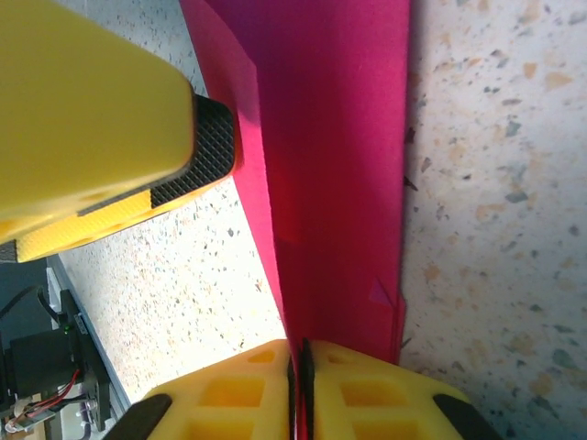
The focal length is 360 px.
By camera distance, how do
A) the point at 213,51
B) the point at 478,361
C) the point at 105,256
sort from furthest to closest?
the point at 105,256, the point at 213,51, the point at 478,361

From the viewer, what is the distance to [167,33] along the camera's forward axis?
0.530 ft

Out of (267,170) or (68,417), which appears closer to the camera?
(267,170)

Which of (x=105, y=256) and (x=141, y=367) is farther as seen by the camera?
(x=105, y=256)

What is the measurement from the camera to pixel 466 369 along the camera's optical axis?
72mm

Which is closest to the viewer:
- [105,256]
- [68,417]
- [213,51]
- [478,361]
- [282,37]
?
[478,361]

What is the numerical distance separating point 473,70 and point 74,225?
9.2 cm

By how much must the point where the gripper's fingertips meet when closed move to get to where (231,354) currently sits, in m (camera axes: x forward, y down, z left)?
(0.054, 0.019, 0.027)

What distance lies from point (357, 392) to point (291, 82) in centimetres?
7.5

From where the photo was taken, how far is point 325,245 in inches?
3.65

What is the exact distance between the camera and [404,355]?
8.3 centimetres

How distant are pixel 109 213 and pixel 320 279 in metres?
0.054

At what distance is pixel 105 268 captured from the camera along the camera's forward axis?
11.87 inches

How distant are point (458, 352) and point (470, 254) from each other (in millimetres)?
21

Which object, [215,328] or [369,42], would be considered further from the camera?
[215,328]

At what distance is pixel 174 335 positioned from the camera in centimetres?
19.5

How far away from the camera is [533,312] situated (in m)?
0.062

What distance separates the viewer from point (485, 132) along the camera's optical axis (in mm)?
65

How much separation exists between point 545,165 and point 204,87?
120 millimetres

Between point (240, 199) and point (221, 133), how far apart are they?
0.045m

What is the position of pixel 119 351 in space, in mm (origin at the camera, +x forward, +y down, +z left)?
(298, 107, 147)

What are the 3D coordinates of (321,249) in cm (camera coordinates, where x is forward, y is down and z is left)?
(9.4, 0.7, -0.7)

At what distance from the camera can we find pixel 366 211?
83 mm

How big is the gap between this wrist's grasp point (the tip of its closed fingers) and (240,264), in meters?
0.050

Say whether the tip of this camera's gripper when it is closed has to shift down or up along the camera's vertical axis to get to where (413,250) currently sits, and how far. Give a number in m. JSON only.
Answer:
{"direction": "up", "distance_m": 0.029}

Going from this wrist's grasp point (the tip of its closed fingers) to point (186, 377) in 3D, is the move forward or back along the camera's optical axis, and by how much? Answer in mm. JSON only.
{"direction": "back", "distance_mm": 23}

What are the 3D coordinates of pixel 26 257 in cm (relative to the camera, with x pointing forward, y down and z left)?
(8.7, 0.8, 6.6)
